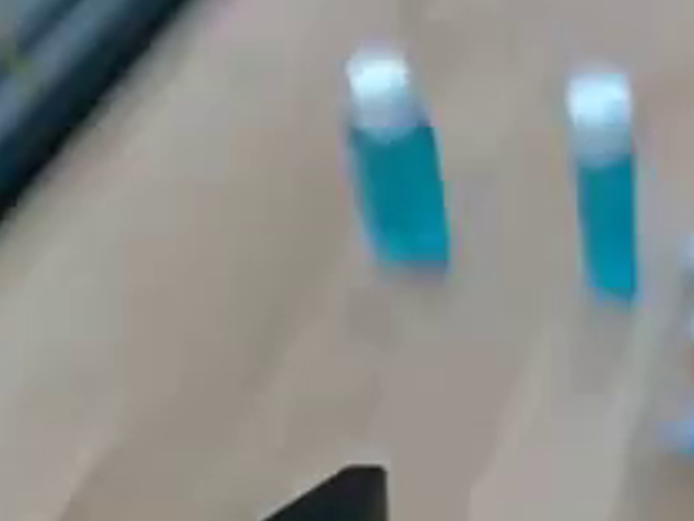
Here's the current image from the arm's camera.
[INFO] distance from camera to the spot at x=241, y=275: 18 inches
[INFO] the spot at x=638, y=265 / the spot at x=241, y=275 distance: 6 inches
[INFO] the spot at x=562, y=499 ↔ the spot at x=135, y=55 distance: 13 inches
[INFO] the spot at x=135, y=55 depth (from camera): 23 inches
[INFO] range the spot at x=385, y=455 to the spot at x=632, y=225: 5 inches
[INFO] viewer distance to the spot at x=385, y=455: 15 inches
